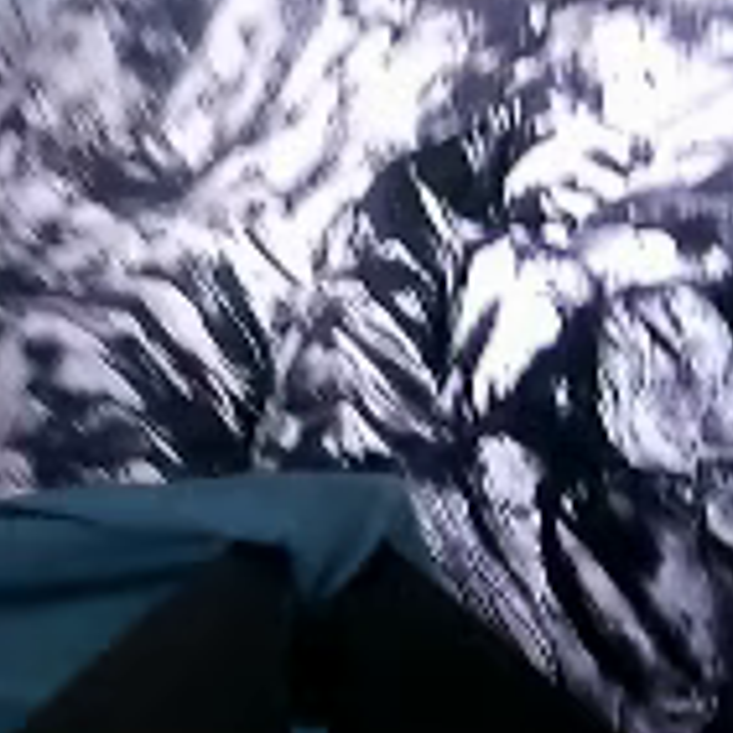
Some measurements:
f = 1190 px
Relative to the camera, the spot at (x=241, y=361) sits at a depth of 21.7 in.
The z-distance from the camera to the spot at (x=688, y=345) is 19.4 in.
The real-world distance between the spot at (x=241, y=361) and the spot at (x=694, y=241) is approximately 8.0 in.
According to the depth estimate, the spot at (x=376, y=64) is 21.6 in from the camera.
